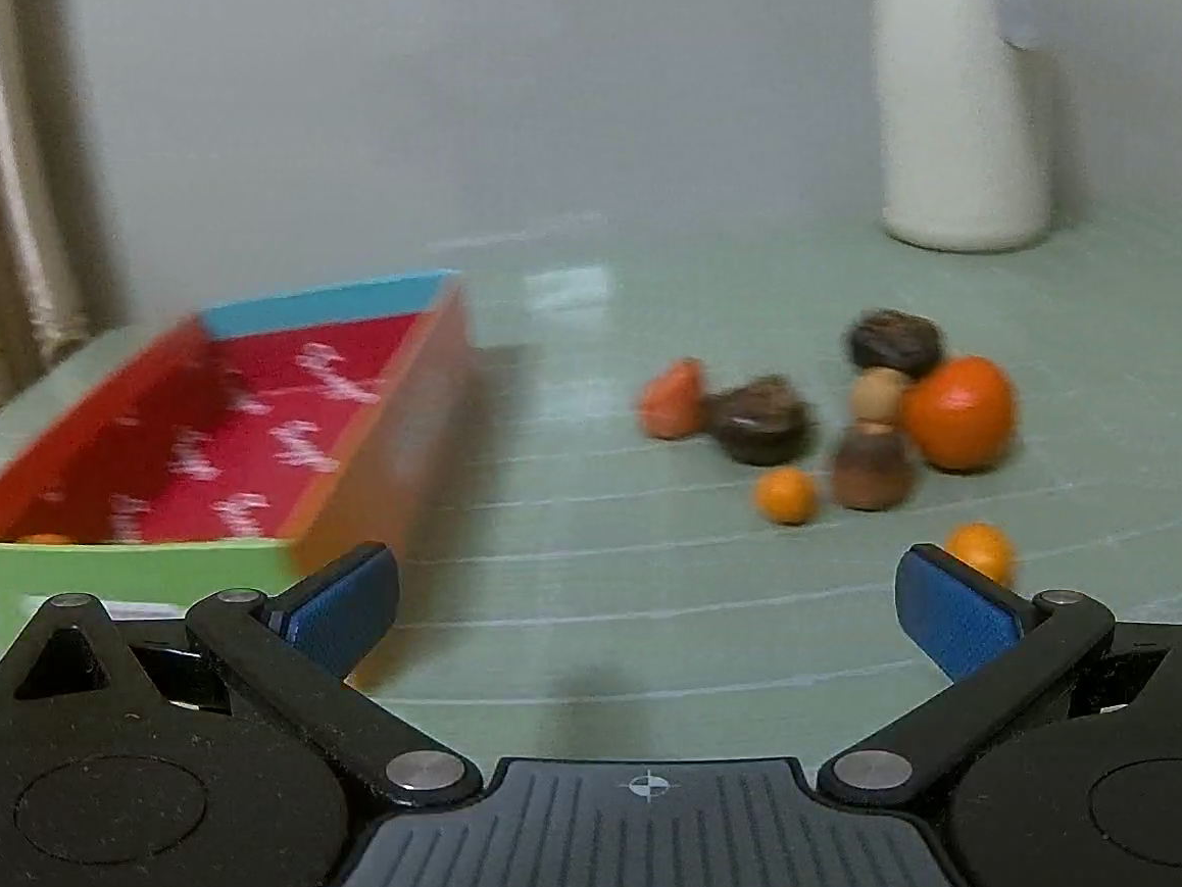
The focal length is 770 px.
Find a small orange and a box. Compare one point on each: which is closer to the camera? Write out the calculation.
Small orange: pixel (789, 497), depth ≈ 25.5 cm
Box: pixel (279, 433), depth ≈ 36.6 cm
Comparison: 25.5 < 36.6
Closer to the camera: small orange
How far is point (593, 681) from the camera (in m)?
0.20
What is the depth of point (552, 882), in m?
0.05
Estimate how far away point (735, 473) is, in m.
0.30
